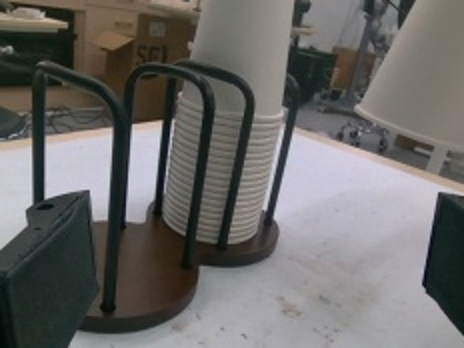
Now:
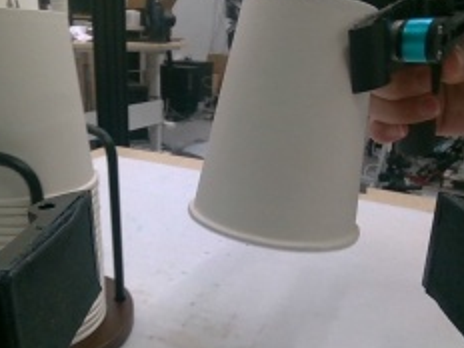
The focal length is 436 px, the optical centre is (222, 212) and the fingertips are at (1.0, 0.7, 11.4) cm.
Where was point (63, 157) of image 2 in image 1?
[268, 86]
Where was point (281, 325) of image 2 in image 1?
[400, 279]
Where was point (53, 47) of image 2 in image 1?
out of view
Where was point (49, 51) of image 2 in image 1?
out of view
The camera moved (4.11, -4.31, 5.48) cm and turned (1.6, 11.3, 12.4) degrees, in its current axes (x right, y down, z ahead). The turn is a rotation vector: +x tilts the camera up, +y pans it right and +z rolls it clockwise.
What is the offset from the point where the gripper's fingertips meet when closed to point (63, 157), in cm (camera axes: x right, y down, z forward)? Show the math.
In image 1: (268, 86)
Lens distortion: small
Without the rotation = (268, 86) rotated by (-1.6, -11.3, -12.4) degrees = (156, 101)
Shift in x = 156 - 63 = 93 px
Pixels from centre = 156 - 222 = -66 px
Depth = (focal length * move right - pixels from centre * move ahead) / shift = (436 * 4.11 - (-66) * 5.48) / 93 = (1791.96 - (-361.68)) / 93 = 2153.64 / 93 = 23.2 cm
Right of the camera = (x - centre x) * depth / focal length = (63 - 222) * 23.2 / 436 = -8.5 cm
Down from the camera = (y - centre y) * depth / focal length = (157 - 212) * 23.2 / 436 = -2.9 cm
Offset = (right, down, depth) - fingertips = (-8.5, -2.9, 23.2) - (1.0, 0.7, 11.4) = (-9.5, -3.6, 11.8) cm
Between the fingers? no
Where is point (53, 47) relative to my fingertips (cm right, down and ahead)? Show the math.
In image 1: out of view, so can't triangulate
Depth by eye ≈ 21.3 cm
Right of the camera = (x - centre x) * depth / focal length = (53 - 222) * 21.3 / 436 = -8.3 cm
Down from the camera = (y - centre y) * depth / focal length = (47 - 212) * 21.3 / 436 = -8.1 cm
Offset = (right, down, depth) - fingertips = (-8.3, -8.1, 21.3) - (1.0, 0.7, 11.4) = (-9.3, -8.8, 9.9) cm
Between the fingers? no
